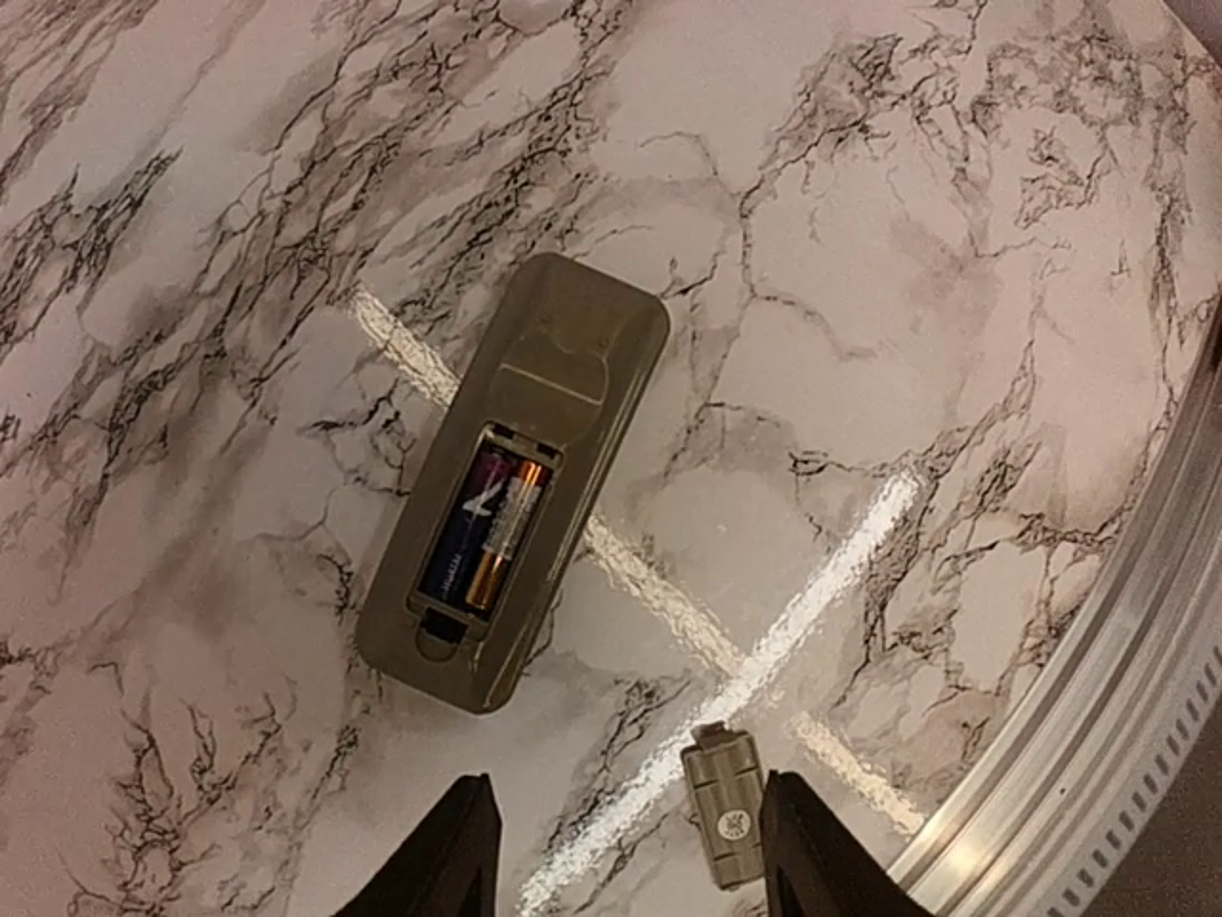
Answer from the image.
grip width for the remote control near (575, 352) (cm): 4.8
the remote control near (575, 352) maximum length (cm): 12.9
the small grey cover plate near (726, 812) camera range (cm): 18.8
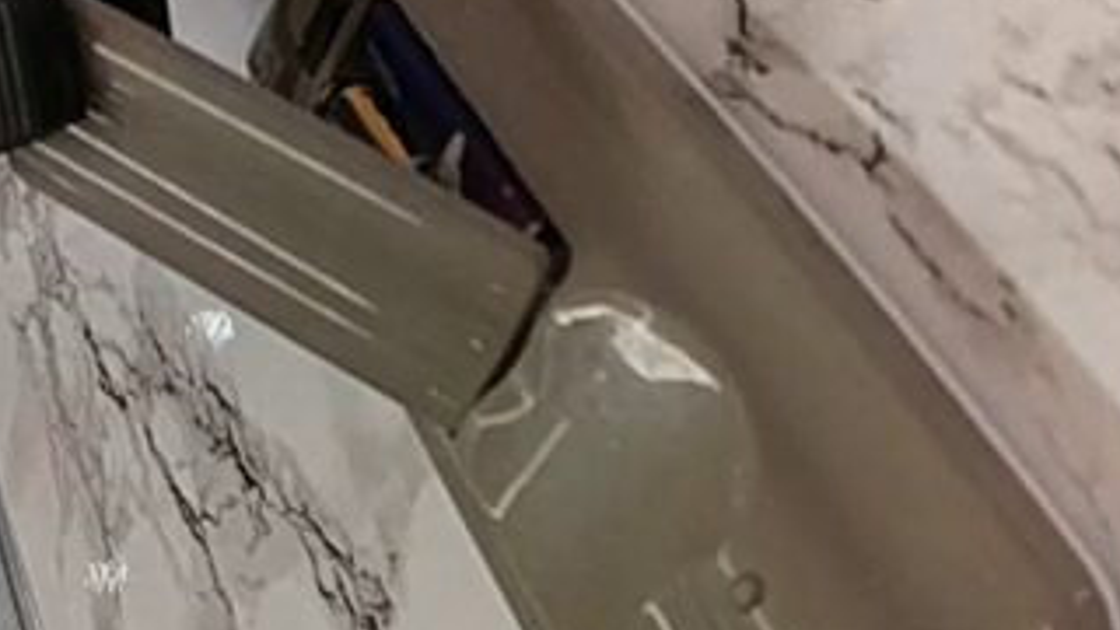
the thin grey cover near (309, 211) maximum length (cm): 4.6
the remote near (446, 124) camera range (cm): 12.2
